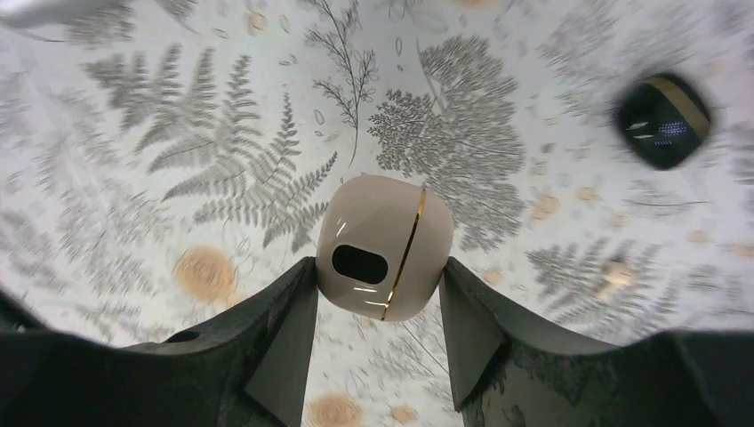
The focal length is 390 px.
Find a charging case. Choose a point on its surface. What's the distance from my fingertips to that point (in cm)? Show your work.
Where the fingertips would meet: pixel (378, 265), depth ~ 14.9 cm
Charging case: pixel (662, 120), depth ~ 20.9 cm
Ahead = object depth - fingertip depth = 20.9 - 14.9 = 6.0 cm
Right of the fingertips ~ 15.6 cm
Down from the fingertips ~ -7.2 cm
Distance = sqrt(ahead**2 + right**2 + down**2) = sqrt(6.0**2 + 15.6**2 + (-7.2)**2) = 18.2 cm
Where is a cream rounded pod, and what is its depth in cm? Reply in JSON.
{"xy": [384, 245], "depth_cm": 12.3}
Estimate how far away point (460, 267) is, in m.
0.127
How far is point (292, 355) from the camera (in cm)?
9.9
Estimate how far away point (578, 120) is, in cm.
22.9
